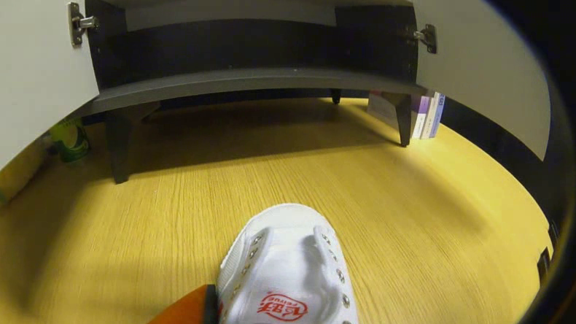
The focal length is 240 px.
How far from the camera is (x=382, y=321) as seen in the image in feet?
0.436

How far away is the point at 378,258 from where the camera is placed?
0.189m

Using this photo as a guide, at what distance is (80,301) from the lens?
101 mm

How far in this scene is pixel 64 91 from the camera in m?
0.123

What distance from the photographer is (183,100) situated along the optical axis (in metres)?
0.491

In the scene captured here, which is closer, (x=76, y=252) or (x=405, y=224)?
(x=76, y=252)

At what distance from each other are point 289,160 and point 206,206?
0.137m

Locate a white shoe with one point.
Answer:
[291,276]

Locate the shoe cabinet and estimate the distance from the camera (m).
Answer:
[251,82], 0.238 m

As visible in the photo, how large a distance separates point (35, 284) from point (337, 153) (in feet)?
1.402

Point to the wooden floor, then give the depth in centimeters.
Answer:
[119, 232], 17.9 centimeters

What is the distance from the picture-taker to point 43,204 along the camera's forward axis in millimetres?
183

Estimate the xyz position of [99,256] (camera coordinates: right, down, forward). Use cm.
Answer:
(-17.1, 10.1, 14.8)

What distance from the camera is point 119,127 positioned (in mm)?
226

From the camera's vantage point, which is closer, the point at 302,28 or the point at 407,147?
the point at 407,147

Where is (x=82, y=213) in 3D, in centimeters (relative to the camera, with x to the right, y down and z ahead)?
(-23.8, 6.6, 18.9)

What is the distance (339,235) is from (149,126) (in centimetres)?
41.5

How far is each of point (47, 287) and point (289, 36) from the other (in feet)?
2.134

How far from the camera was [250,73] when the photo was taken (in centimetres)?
26.2

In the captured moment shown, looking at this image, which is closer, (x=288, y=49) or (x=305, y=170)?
(x=305, y=170)
